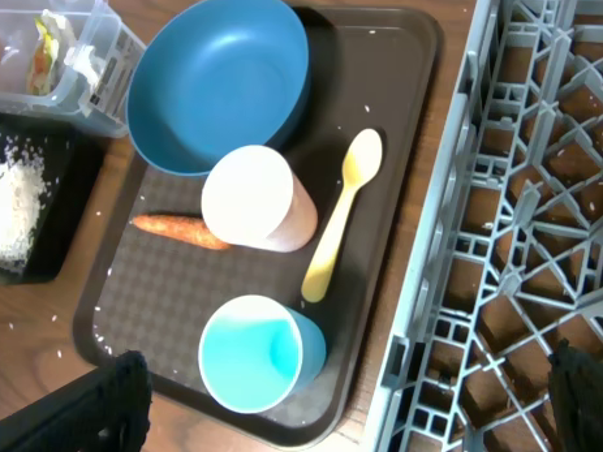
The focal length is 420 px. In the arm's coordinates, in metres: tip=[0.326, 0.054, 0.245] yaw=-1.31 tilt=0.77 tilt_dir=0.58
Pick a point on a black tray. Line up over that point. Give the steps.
Black tray: at (160, 283)
Where the gripper would land: (438, 369)
Gap right in the picture ≈ -0.266 m
Gap up in the picture ≈ 0.078 m
Picture right, in the arm's axes = (cos(yaw), sin(yaw)) = (cos(-1.31), sin(-1.31)) = (0.258, -0.966)
Picture up, in the arm's axes = (-sin(yaw), cos(yaw)) = (0.966, 0.258)
Move = gap right · picture right + gap up · picture up = -0.266 · (0.258, -0.966) + 0.078 · (0.966, 0.258) = (0.007, 0.277) m
Target = tip + move = (0.326, 0.054) + (0.007, 0.277) = (0.333, 0.331) m
Distance to move = √(0.007² + 0.277²) = 0.277 m
Lined up to begin with (within 0.02 m)? 0.277 ≥ 0.02, so no
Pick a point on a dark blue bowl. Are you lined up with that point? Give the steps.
Dark blue bowl: at (219, 84)
Where the gripper would land: (438, 369)
Gap right in the picture ≈ -0.217 m
Gap up in the picture ≈ 0.294 m
Picture right, in the arm's axes = (cos(yaw), sin(yaw)) = (cos(-1.31), sin(-1.31)) = (0.258, -0.966)
Picture up, in the arm's axes = (-sin(yaw), cos(yaw)) = (0.966, 0.258)
Move = gap right · picture right + gap up · picture up = -0.217 · (0.258, -0.966) + 0.294 · (0.966, 0.258) = (0.228, 0.285) m
Target = tip + move = (0.326, 0.054) + (0.228, 0.285) = (0.554, 0.339) m
Distance to move = √(0.228² + 0.285²) = 0.365 m
Lined up (within 0.02 m)? 0.365 ≥ 0.02, so no
